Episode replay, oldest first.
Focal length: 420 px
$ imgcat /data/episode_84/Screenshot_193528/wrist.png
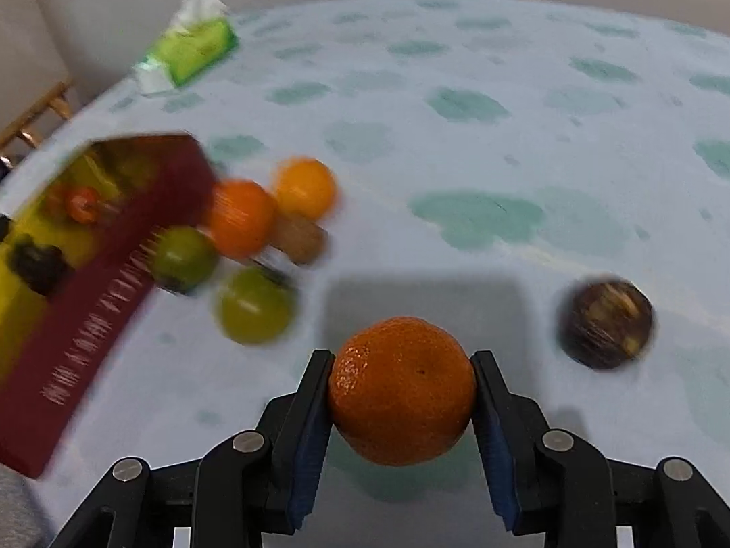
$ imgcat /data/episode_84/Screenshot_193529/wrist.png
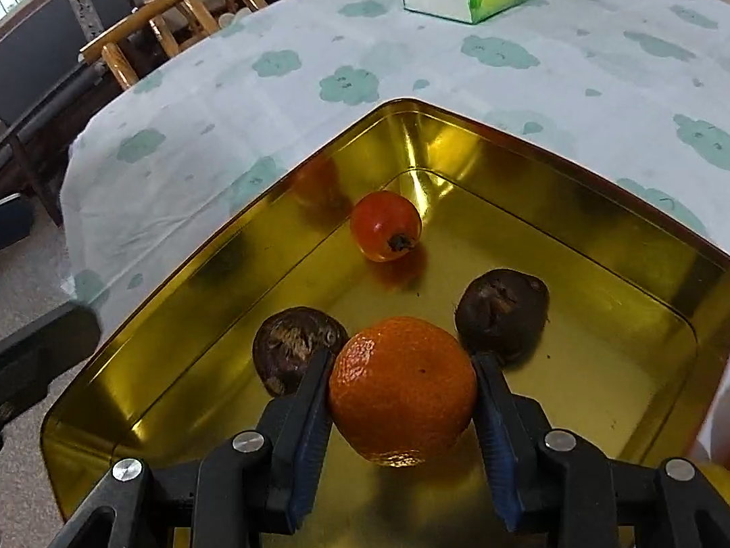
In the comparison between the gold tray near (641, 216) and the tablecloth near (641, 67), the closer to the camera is the gold tray.
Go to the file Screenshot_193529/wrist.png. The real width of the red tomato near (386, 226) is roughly 3.0 cm.
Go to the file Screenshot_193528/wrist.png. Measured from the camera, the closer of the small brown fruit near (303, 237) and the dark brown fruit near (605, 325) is the dark brown fruit.
